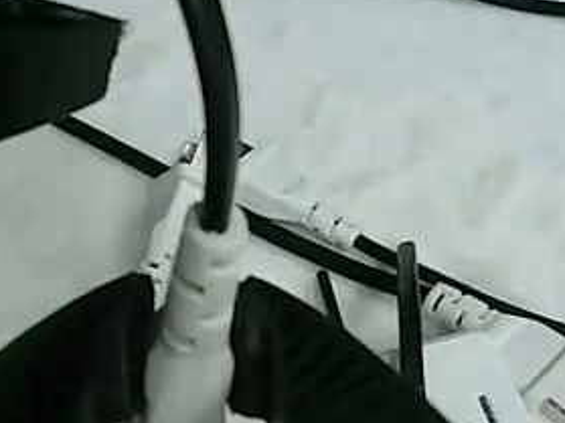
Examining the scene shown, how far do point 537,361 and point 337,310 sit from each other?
0.050m

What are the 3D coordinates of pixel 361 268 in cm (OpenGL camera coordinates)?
(2.1, -1.5, -24.7)

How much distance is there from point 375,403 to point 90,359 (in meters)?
0.035

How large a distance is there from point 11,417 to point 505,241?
0.590 ft

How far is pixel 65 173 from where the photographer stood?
0.269 meters

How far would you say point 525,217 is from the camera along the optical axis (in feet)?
0.851

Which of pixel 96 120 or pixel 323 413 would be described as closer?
pixel 323 413

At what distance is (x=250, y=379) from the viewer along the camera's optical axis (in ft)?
0.404

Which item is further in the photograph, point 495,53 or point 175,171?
point 495,53

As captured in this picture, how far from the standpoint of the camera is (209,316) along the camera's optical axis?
12.0cm

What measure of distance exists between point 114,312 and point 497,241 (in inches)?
6.15

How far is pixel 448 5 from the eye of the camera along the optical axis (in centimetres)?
31.2

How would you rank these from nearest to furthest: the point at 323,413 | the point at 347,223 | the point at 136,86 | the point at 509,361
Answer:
the point at 323,413
the point at 509,361
the point at 347,223
the point at 136,86

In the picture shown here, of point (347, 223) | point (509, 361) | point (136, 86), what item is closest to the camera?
point (509, 361)

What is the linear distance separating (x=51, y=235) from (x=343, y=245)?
82mm

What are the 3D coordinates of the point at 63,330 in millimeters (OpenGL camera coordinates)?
(-28, -15, -116)

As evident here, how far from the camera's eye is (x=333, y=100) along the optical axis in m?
0.286

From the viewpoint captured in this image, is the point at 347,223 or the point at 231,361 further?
the point at 347,223

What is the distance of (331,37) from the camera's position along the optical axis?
0.996ft

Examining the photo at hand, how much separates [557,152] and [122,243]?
13.0 centimetres

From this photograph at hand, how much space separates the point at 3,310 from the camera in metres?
0.242

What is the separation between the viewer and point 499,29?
0.305 meters

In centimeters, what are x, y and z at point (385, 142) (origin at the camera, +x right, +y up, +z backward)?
(3.1, 2.1, -27.6)
